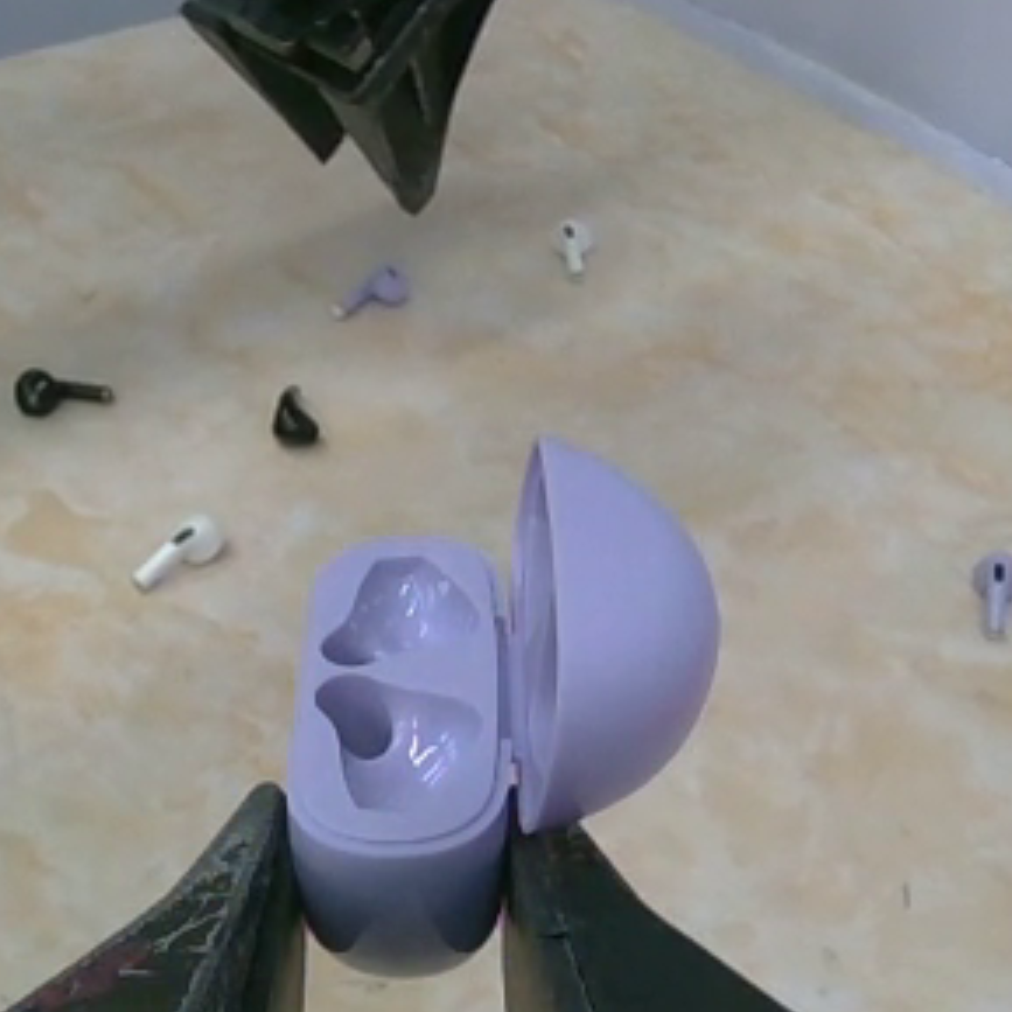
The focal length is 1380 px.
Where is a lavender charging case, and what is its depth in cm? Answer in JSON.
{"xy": [449, 698], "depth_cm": 13.3}
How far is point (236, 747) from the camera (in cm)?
38.3
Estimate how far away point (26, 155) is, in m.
0.602
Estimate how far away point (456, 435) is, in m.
0.486
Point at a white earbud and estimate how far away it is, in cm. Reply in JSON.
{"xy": [194, 541], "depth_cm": 42.4}
